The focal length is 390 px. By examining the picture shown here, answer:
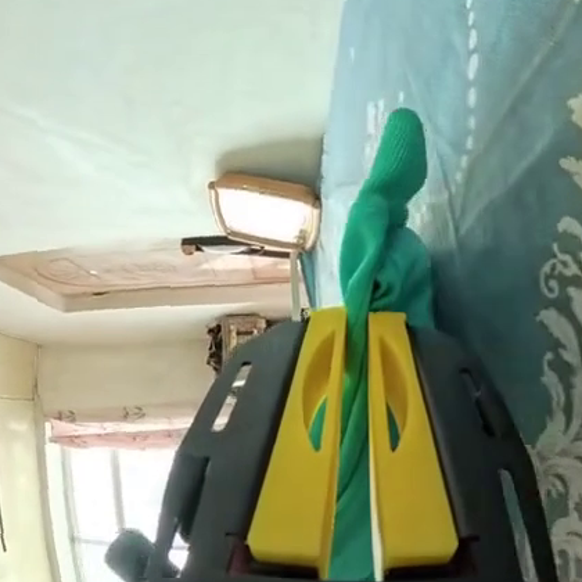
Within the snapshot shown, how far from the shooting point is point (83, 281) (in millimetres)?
2577

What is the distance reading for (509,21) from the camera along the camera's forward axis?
0.615 feet

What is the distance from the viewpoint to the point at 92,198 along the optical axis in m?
1.396

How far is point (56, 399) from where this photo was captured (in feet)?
12.525

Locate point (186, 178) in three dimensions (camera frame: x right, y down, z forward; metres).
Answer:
(-0.372, -0.394, 1.323)

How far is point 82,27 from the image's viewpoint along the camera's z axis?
0.693 m

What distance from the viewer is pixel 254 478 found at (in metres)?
0.069

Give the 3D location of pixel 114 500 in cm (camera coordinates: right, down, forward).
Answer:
(-208.8, 230.0, 380.5)

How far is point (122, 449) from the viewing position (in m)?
3.665

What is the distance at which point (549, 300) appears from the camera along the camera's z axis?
0.587 feet

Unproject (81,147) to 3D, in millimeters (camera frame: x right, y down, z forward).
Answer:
(-670, -452, 1106)

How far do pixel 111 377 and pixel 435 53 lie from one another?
4.240m

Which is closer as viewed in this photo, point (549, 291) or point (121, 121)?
point (549, 291)

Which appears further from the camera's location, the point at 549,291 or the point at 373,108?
the point at 373,108

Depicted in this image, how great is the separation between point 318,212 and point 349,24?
0.702m

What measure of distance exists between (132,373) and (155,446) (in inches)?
31.07

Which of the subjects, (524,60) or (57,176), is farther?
(57,176)

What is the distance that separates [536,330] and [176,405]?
3.973 meters

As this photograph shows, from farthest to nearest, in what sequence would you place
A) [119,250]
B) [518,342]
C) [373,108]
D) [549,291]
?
[119,250], [373,108], [518,342], [549,291]

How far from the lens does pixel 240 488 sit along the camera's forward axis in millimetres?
67

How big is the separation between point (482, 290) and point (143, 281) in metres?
2.695

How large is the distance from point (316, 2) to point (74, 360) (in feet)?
13.932

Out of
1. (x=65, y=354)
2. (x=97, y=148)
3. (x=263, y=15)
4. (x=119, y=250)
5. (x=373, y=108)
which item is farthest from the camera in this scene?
(x=65, y=354)
